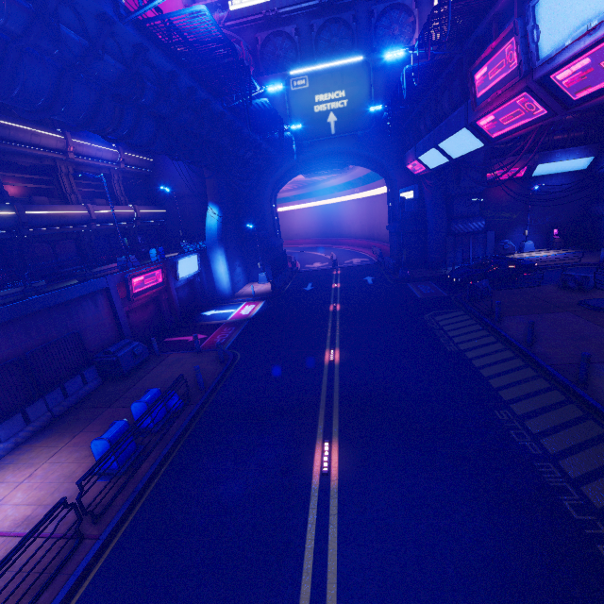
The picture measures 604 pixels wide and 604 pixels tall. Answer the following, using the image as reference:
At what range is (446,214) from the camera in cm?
2911

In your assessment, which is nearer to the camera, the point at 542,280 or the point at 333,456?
the point at 333,456

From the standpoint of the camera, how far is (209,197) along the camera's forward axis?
27.1 meters

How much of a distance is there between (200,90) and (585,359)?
17689 millimetres

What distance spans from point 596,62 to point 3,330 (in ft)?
65.0

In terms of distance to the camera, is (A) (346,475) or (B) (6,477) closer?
(A) (346,475)

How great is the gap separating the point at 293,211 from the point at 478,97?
55.3m

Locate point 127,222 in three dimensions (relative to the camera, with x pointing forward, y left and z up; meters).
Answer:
(25.62, 14.77, 6.77)

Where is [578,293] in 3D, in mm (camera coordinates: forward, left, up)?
(17234, -15807, 458)

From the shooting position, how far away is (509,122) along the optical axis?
1190cm

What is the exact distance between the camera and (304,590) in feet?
18.3

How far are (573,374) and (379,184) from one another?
107 feet

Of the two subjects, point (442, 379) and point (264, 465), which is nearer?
point (264, 465)

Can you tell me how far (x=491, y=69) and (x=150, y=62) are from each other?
12.1 metres

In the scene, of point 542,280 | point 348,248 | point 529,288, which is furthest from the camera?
point 348,248

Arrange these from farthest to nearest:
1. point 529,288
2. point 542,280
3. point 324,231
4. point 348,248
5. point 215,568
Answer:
point 324,231
point 348,248
point 542,280
point 529,288
point 215,568

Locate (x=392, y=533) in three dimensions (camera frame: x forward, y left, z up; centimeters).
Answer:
(633, -189, -486)

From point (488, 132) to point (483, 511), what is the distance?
1470 centimetres

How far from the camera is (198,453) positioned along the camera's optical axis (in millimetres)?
9328

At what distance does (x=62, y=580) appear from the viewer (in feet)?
20.1

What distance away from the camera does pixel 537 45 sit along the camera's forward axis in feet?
27.6

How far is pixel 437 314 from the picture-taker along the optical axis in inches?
691

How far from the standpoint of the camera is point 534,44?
8.45 metres
